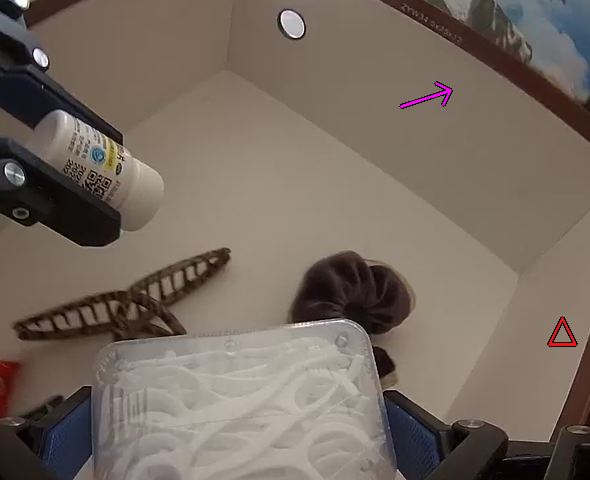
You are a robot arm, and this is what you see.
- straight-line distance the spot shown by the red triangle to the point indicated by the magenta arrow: 134mm
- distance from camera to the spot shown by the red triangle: 172mm
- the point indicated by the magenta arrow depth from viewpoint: 243mm
